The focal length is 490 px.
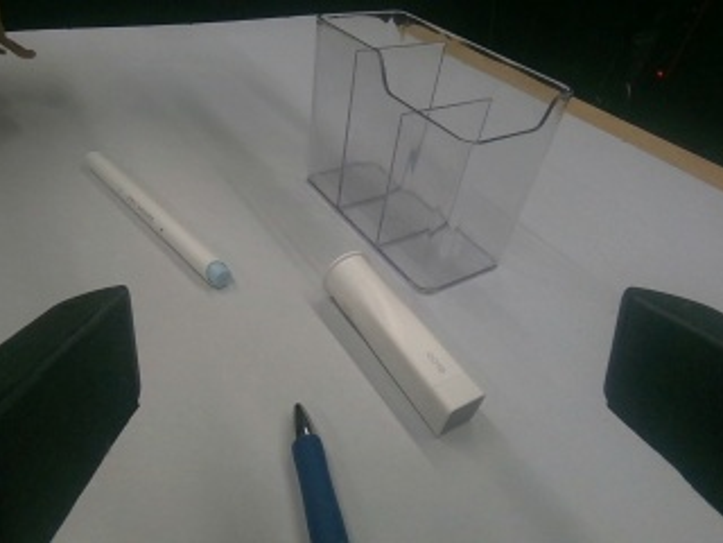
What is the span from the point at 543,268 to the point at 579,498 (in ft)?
0.451

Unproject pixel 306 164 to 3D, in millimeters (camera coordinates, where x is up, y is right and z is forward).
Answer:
(76, -40, 346)

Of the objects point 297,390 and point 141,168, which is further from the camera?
point 141,168

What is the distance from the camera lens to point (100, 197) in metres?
0.281

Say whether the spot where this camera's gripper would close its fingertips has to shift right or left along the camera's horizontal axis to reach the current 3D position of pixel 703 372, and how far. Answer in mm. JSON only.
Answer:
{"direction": "right", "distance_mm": 49}

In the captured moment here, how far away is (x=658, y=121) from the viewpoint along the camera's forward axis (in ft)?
6.497

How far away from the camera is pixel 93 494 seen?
158mm

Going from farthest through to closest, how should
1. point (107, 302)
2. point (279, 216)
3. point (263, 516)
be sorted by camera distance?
point (279, 216)
point (263, 516)
point (107, 302)

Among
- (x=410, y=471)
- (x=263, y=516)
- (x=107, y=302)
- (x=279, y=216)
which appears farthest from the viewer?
(x=279, y=216)

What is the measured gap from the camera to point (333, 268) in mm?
231

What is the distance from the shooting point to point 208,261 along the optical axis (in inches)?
9.31

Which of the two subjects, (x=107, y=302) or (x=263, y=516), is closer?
(x=107, y=302)

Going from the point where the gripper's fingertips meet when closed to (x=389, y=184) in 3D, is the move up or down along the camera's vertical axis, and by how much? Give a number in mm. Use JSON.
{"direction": "up", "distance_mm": 50}

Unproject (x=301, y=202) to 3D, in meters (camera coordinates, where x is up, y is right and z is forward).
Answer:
(0.043, -0.038, 0.308)

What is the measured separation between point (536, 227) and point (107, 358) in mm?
295

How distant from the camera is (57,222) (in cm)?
25.9

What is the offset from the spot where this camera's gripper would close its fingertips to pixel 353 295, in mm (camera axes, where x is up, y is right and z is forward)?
(-4, -2, 109)

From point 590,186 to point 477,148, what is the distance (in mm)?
209

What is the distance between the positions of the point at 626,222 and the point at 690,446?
0.996 feet

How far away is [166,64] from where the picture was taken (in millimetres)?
450

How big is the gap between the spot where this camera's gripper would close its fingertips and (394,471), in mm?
99

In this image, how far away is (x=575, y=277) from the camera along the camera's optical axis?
291mm

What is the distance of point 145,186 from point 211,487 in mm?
201

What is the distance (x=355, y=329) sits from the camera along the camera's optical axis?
9.20 inches

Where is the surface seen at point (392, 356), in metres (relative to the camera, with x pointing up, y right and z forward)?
(-0.035, 0.012, 0.206)

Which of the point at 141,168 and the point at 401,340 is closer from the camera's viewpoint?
the point at 401,340

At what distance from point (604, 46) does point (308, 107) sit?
5.122 feet
